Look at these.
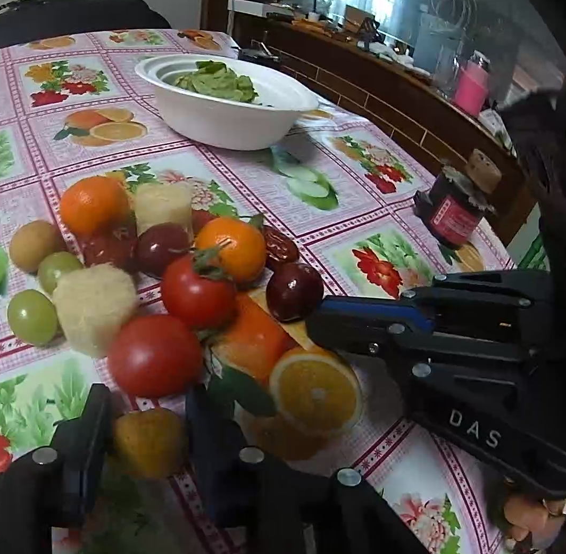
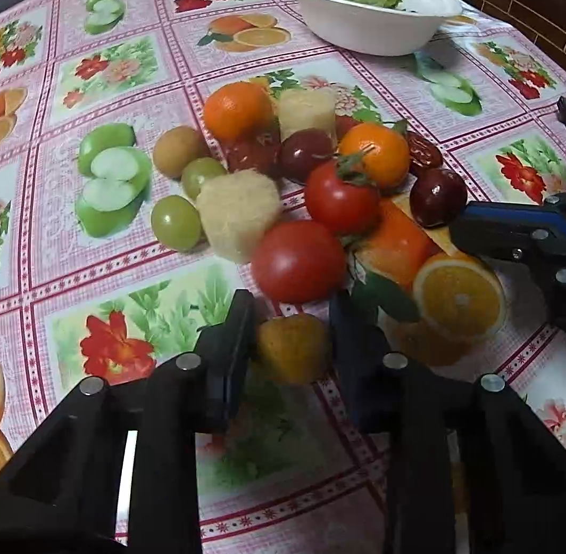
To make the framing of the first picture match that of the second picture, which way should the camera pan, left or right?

Left.

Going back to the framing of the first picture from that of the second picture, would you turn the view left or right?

Right.

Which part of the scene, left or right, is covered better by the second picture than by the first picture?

Left.

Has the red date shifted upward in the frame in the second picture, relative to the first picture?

Yes.

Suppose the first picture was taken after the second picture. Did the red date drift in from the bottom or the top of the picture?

The top.

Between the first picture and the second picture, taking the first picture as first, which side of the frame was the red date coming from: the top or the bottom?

The bottom.

